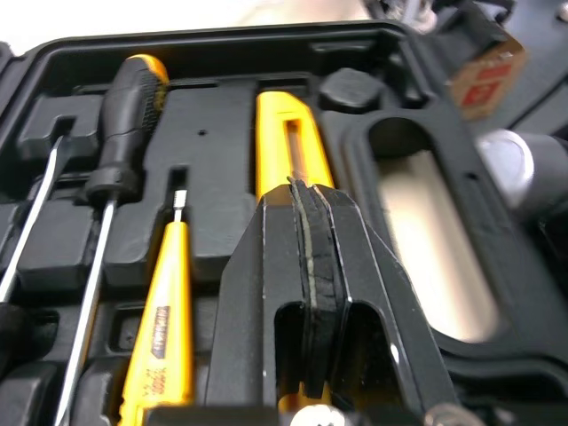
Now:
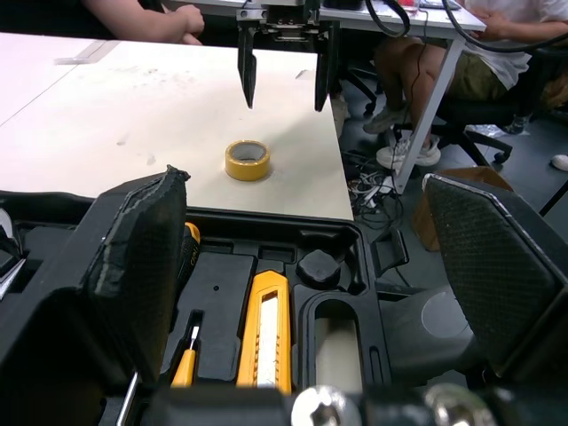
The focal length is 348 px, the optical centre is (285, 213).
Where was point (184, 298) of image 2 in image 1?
[154, 154]
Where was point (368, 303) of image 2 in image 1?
[444, 115]
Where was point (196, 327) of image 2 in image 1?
[181, 192]
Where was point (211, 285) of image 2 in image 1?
[194, 130]
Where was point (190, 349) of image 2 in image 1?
[177, 221]
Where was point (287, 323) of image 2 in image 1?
[323, 165]
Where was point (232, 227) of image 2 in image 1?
[210, 57]
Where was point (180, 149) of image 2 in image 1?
out of view
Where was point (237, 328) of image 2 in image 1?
[244, 183]
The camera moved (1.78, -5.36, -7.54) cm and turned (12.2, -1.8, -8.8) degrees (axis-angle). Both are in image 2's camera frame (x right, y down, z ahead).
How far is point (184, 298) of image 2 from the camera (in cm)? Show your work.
Match in image 1: (154, 154)
Lens distortion: small
Without the rotation = (154, 154) rotated by (-12.2, 1.8, 8.8) degrees = (173, 211)
Parallax in y = 211 − 298 = -87 px
Pixels from centre = 211 − 213 = -2 px
Depth = (focal length × move down − pixels from centre × move ahead) / parallax = (348 × (-5.36) − (-2) × (-7.54)) / (-87) = (-1865.28 − 15.08) / (-87) = -1880.36 / (-87) = 21.6 cm
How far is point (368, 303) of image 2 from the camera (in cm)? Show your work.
Match in image 1: (444, 115)
Lens distortion: small
Without the rotation = (444, 115) rotated by (-12.2, 1.8, 8.8) degrees = (460, 216)
Parallax in x = 460 − 368 = 92 px
Pixels from centre = 460 − 285 = 175 px
Depth = (focal length × move right − pixels from centre × move ahead) / parallax = (348 × 1.78 − 175 × (-7.54)) / 92 = (619.44 − (-1319.5)) / 92 = 1938.94 / 92 = 21.1 cm
